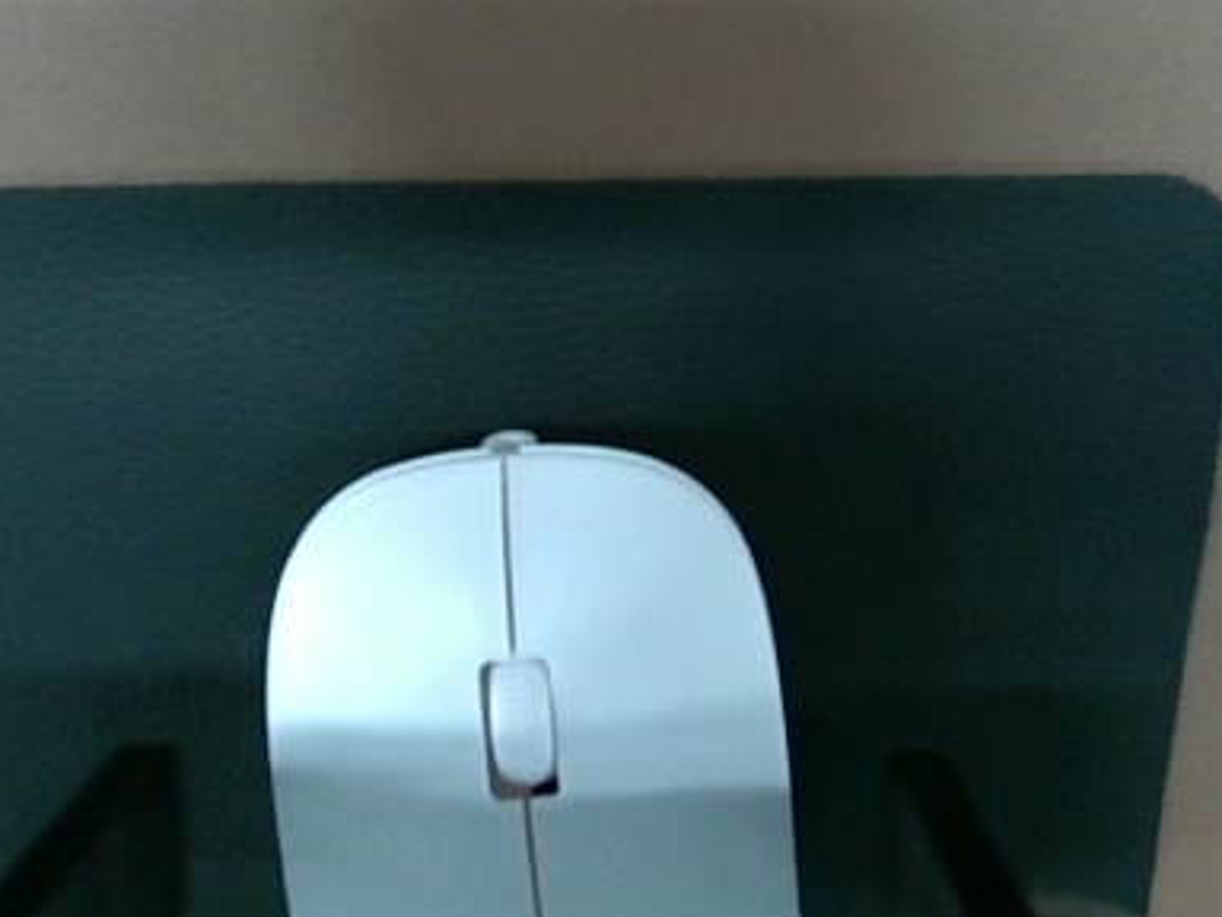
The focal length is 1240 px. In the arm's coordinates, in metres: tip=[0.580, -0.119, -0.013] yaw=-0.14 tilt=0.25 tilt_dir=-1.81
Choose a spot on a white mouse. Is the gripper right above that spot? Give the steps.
White mouse: pixel (529, 762)
Where the gripper would land: (534, 783)
Offset right in the image ≈ 0.003 m
Offset up in the image ≈ 0.023 m
Image right, in the arm's axes = (cos(yaw), sin(yaw)) = (cos(-0.14), sin(-0.14)) = (0.990, -0.140)
Image up, in the arm's axes = (-sin(yaw), cos(yaw)) = (0.140, 0.990)
Move = offset right × image right + offset up × image up = 0.003 × (0.990, -0.140) + 0.023 × (0.140, 0.990) = (0.006, 0.022) m
Target = tip + move = (0.580, -0.119) + (0.006, 0.022) = (0.586, -0.097) m
Distance to move = √(0.006² + 0.022²) = 0.023 m
Lined up (within 0.02 m)? 0.023 ≥ 0.02, so no
